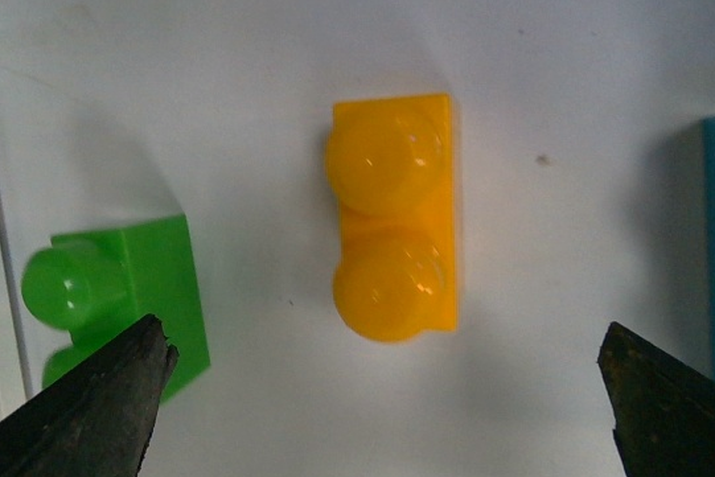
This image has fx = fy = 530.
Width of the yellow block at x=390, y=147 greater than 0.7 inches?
yes
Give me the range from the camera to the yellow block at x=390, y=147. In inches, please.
5.0 inches
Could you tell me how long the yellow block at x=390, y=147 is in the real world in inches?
2.4 inches
